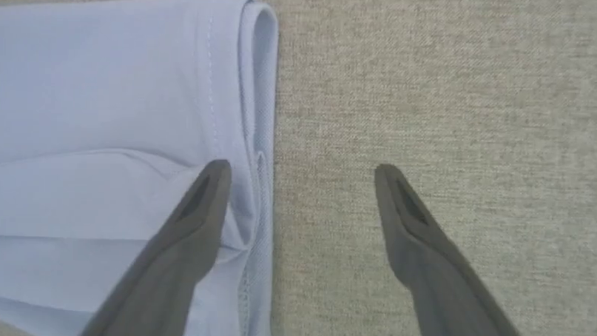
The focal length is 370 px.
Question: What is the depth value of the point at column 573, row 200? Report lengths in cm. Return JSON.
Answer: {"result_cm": 12.7}

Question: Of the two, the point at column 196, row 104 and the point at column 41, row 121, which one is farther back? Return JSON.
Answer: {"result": "point at column 41, row 121"}

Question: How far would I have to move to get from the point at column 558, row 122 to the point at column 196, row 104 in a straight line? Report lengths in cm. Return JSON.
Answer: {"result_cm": 12.7}

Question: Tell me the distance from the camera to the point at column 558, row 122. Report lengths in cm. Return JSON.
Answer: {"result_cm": 12.4}

